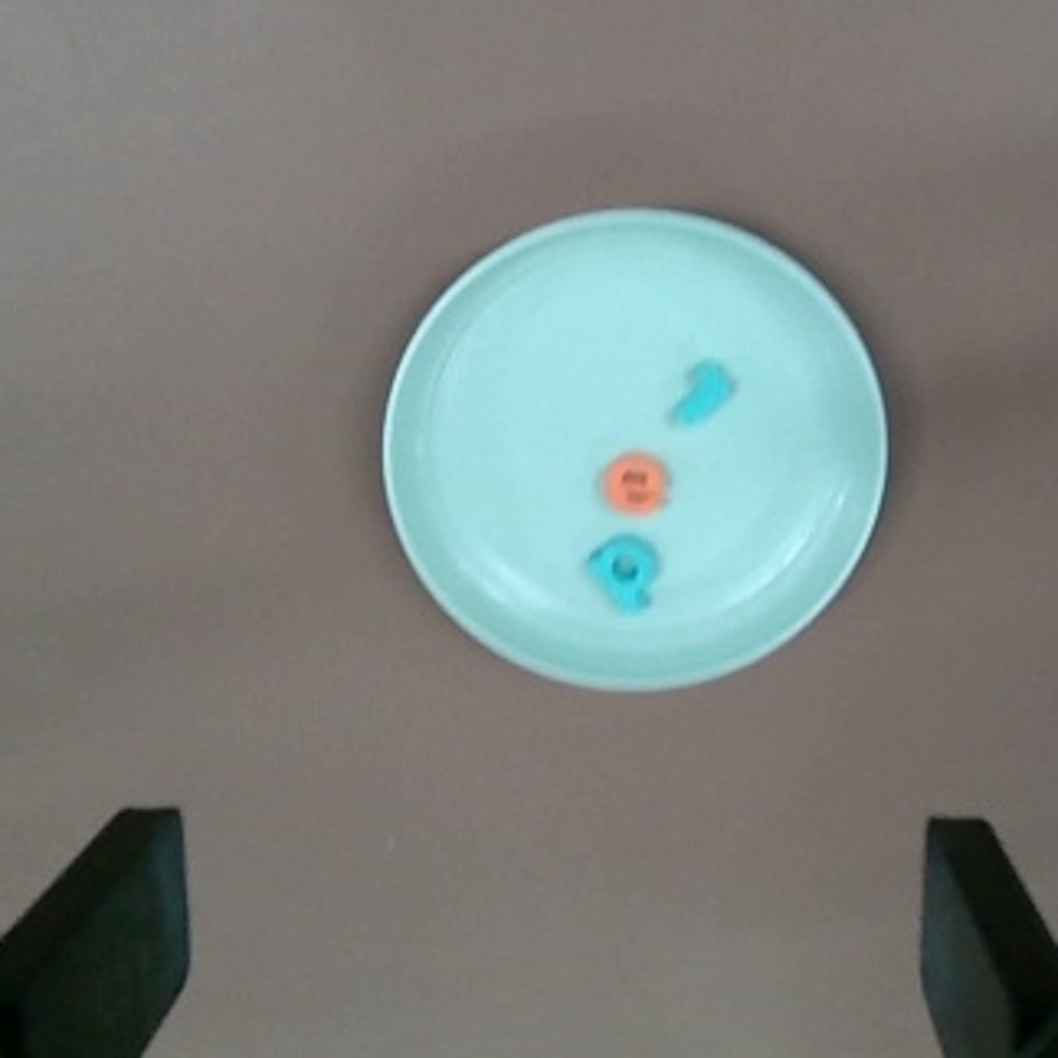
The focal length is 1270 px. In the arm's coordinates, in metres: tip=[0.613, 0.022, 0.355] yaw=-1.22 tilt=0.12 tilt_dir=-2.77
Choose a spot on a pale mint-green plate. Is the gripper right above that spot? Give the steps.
Pale mint-green plate: at (617, 332)
Spot straight below the gripper: (611, 327)
Offset right in the image: about 0.002 m
Offset up in the image: about -0.002 m
Image right, in the arm's axes = (cos(yaw), sin(yaw)) = (cos(-1.22), sin(-1.22)) = (0.344, -0.939)
Image up, in the arm's axes = (-sin(yaw), cos(yaw)) = (0.939, 0.344)
Move = offset right * image right + offset up * image up = 0.002 * (0.344, -0.939) + (-0.002) * (0.939, 0.344) = (-0.001, -0.003) m
New position = tip + move = (0.613, 0.022) + (-0.001, -0.003) = (0.612, 0.019) m
Distance to move = sqrt((-0.001)^2 + (-0.003)^2) = 0.003 m
Lined up (within 0.02 m)? 0.003 < 0.02, so yes
